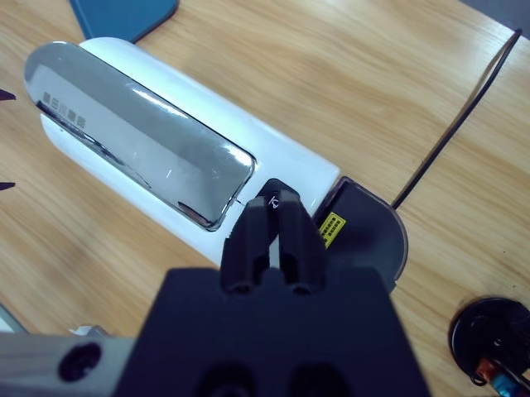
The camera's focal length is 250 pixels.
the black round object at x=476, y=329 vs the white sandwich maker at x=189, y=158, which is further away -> the black round object
